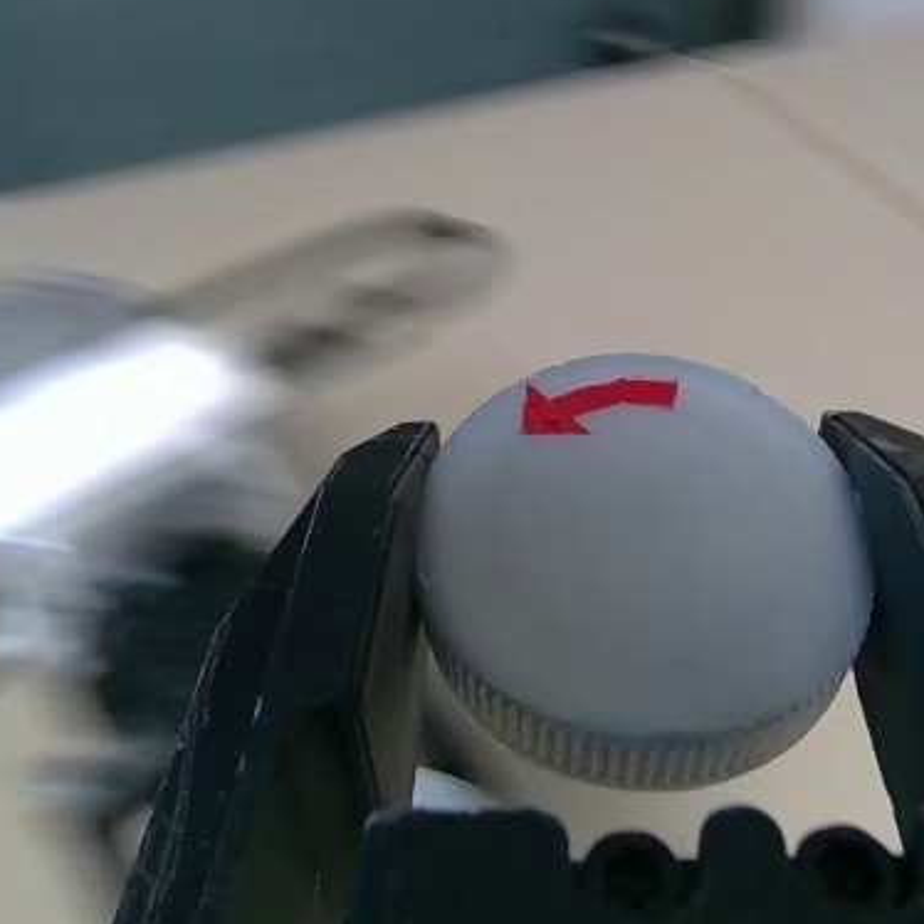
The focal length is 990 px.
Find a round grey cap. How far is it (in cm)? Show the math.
Position in the image: (646, 559)
Opposite edges: (421, 571), (868, 571)
Size in pixels = 868 - 421 = 447 px
Real size ≈ 4.8 cm
Distance = focal length * real size / size in pixels = 990 * 4.8 / 447 = 10.6 cm
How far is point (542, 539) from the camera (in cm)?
10.7
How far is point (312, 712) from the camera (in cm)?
7.9
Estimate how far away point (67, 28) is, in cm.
108.1
